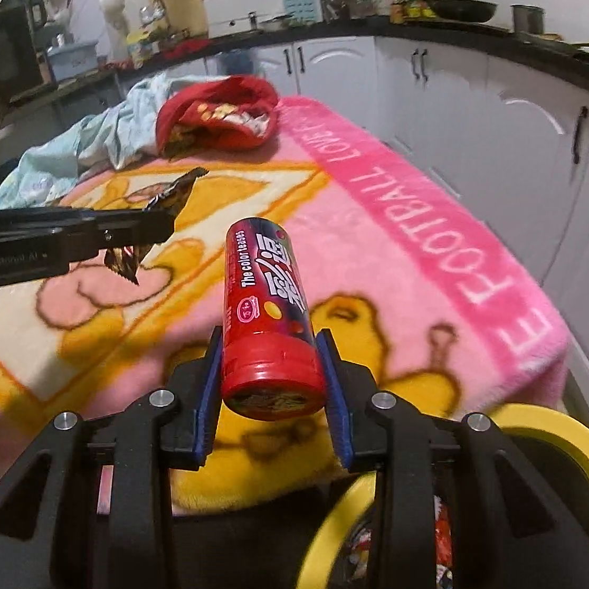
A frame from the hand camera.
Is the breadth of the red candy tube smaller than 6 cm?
yes

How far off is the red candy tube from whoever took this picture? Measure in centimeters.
8.5 cm

